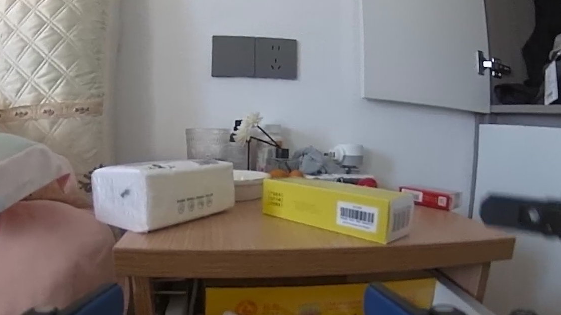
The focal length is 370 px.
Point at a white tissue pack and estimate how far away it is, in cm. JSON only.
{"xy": [140, 197], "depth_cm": 32.8}
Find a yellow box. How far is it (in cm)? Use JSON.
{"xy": [369, 213], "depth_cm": 32.0}
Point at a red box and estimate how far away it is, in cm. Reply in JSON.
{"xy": [441, 199], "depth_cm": 46.2}
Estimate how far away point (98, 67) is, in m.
0.582
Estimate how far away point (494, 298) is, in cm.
72.0
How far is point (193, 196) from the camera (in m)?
0.377
